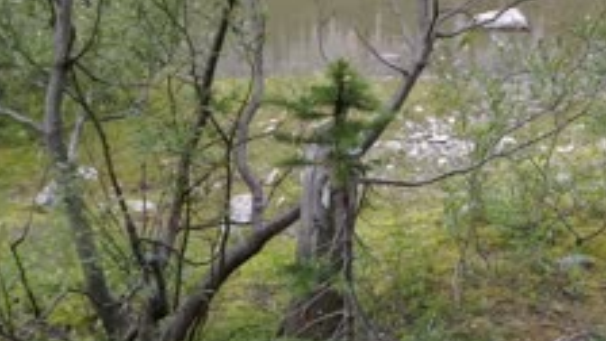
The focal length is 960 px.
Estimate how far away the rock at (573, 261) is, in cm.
509.4
